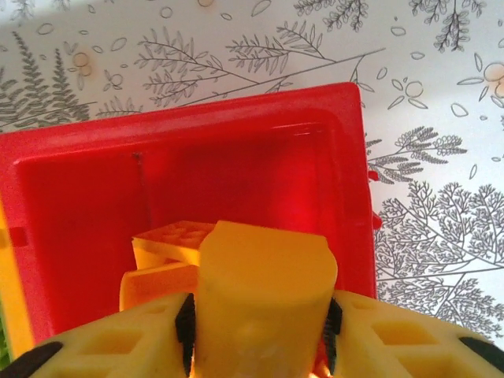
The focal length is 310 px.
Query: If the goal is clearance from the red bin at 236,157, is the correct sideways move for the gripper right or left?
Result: Right
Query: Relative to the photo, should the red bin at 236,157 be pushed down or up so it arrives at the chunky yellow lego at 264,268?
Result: Down
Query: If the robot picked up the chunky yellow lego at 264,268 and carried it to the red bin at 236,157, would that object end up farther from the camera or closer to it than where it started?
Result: Farther
